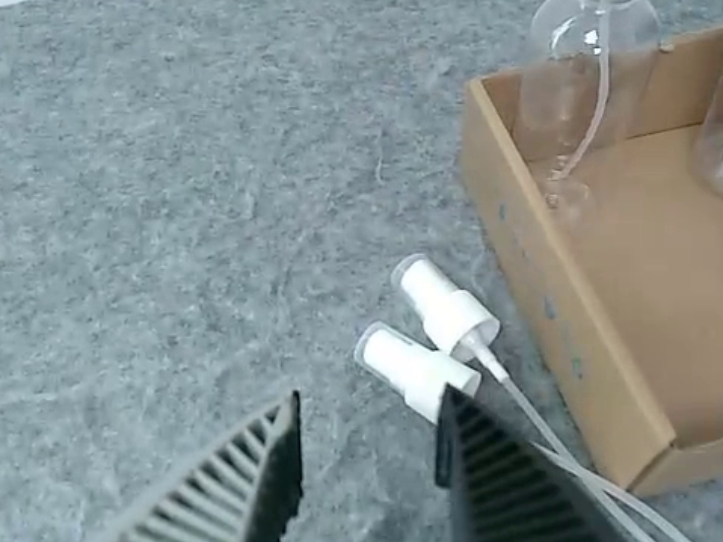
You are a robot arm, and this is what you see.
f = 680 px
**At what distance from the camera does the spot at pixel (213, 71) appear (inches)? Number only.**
15

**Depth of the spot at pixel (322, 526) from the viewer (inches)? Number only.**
9

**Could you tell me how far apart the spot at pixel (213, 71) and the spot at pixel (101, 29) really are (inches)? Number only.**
3

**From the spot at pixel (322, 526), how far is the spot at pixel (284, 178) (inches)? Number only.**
6

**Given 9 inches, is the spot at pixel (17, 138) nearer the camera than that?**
no

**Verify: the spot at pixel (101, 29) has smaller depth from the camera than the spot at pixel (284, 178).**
no

